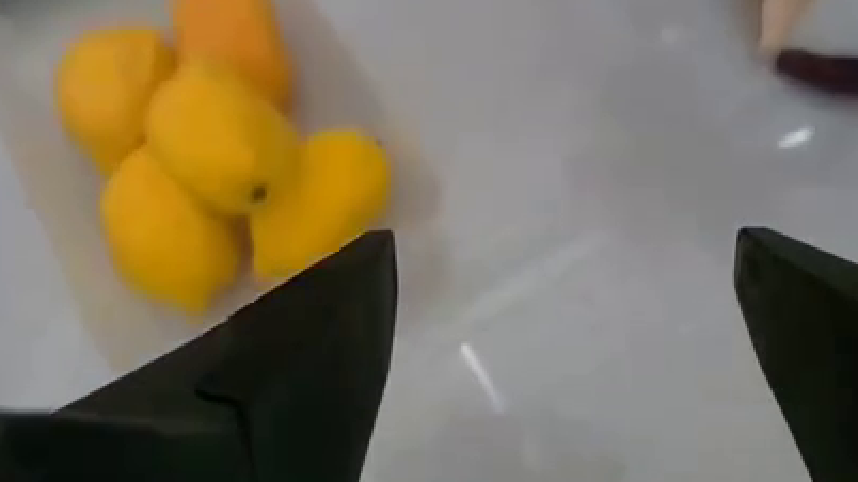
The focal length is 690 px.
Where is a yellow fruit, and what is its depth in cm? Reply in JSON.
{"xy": [116, 65], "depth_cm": 28.9}
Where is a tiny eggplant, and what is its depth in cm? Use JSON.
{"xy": [837, 75], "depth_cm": 33.2}
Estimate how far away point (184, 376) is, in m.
0.061
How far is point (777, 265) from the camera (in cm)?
9.2
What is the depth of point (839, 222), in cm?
31.8
